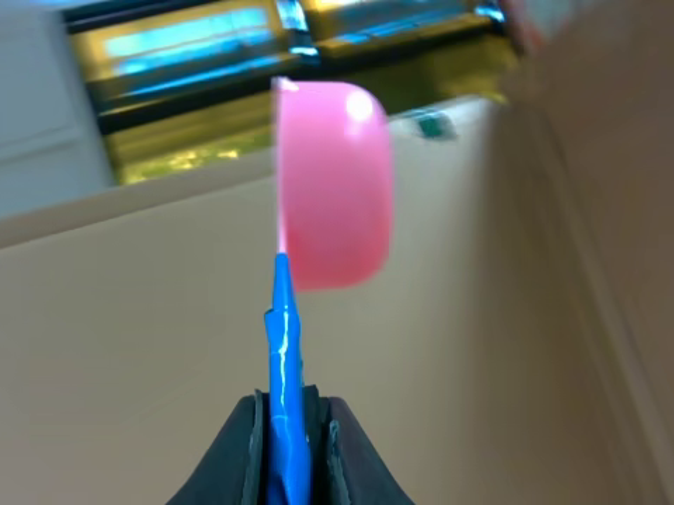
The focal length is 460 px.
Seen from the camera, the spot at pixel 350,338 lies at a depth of 54 centimetres.
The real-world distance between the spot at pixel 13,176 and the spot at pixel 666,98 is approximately 132 centimetres.
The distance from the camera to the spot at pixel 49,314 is 45 centimetres.
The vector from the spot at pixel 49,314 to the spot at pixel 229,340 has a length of 19 centimetres.
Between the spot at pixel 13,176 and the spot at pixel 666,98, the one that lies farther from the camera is the spot at pixel 13,176.
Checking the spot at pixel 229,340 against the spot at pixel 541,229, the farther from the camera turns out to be the spot at pixel 541,229.
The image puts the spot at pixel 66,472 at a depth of 42 centimetres.
